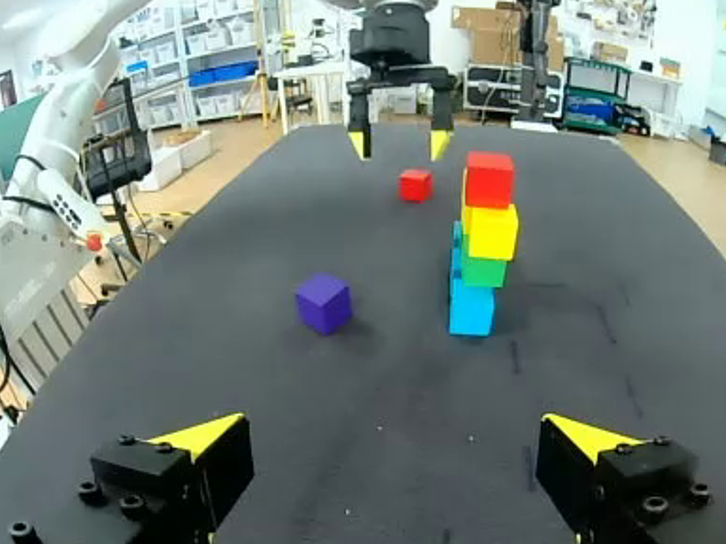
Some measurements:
So how far is the yellow cube at 496,227 from the green cube at 486,274? Tell me briefly.
Estimated: 35 millimetres.
Find the distance between the small purple cube at 324,299 and the camera. Tell me briefly.
It's 282 millimetres away.
The yellow cube at 496,227 width? Tell me briefly.
roughly 34 millimetres
Hey, how wide's the small purple cube at 324,299? Tell me briefly.
Something like 42 millimetres.
